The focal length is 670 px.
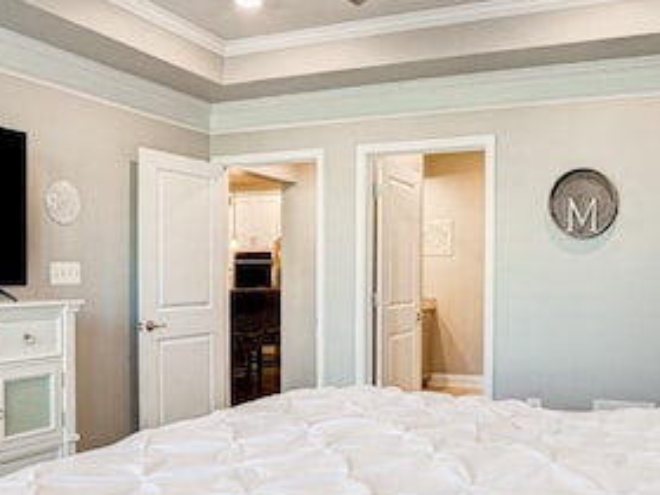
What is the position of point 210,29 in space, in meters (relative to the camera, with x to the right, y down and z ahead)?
(-0.69, -1.29, 4.13)

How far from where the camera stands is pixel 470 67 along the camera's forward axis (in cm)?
389

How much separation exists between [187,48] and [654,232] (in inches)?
115

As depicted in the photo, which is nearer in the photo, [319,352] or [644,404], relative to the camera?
[644,404]

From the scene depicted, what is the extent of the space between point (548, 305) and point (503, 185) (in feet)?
2.55

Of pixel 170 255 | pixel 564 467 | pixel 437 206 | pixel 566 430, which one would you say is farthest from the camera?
pixel 437 206

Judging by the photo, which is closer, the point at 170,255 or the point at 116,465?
the point at 116,465

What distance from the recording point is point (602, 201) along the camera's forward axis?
12.2 ft

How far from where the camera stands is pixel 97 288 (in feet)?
13.5

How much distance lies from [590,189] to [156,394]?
2898mm

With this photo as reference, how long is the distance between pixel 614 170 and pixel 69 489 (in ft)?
10.7

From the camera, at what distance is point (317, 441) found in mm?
1952

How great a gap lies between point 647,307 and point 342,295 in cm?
193

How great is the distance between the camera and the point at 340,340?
4509mm

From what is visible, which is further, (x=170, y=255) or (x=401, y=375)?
(x=401, y=375)

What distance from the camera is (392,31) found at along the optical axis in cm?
388

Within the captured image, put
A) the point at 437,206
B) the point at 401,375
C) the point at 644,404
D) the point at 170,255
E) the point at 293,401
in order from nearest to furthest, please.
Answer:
the point at 293,401 → the point at 644,404 → the point at 170,255 → the point at 401,375 → the point at 437,206

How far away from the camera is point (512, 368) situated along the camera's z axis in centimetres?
391

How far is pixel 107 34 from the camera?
11.9 feet

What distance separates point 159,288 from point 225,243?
0.68 metres

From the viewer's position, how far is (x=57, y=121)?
391 cm

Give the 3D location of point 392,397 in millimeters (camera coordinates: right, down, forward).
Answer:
(250, 581, 2538)

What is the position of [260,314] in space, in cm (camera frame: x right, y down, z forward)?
(-61, 63, 618)
